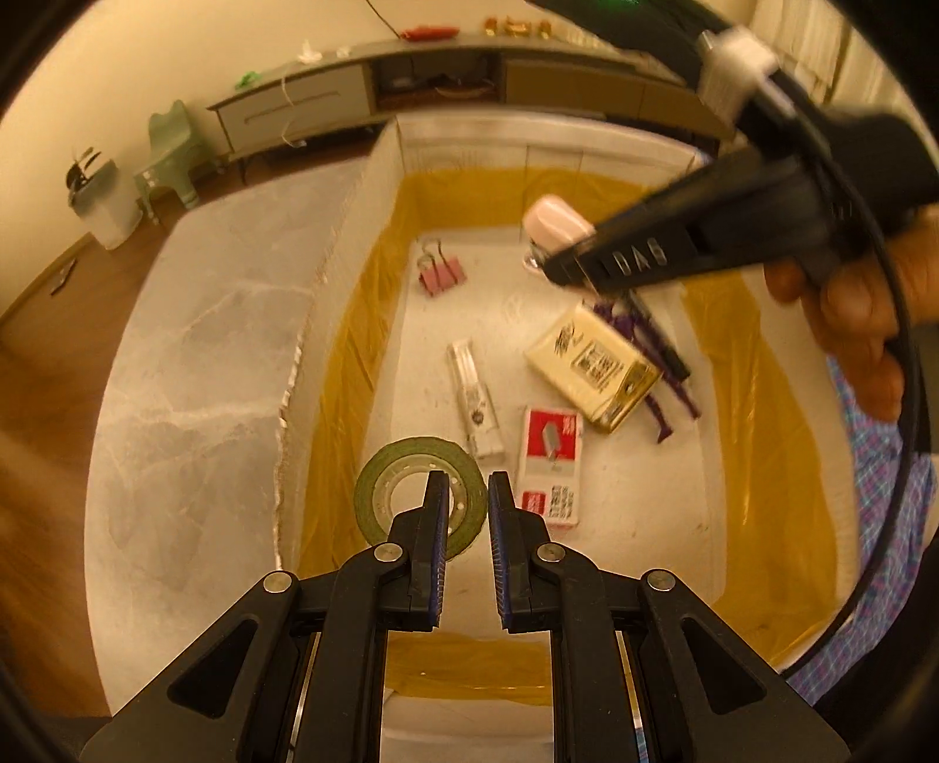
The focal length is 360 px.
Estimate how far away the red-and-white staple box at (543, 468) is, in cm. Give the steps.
Real span ≈ 3.6 cm
Endpoints: (517, 468), (580, 470)
Apparent span = √((580 - 517)² + (470 - 468)²) = 63 px
Depth = focal length · real span / apparent span = 360 · 3.6 / 63 = 20.6 cm
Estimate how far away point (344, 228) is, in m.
0.14
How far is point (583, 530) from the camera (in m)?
0.20
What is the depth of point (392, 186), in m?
0.20
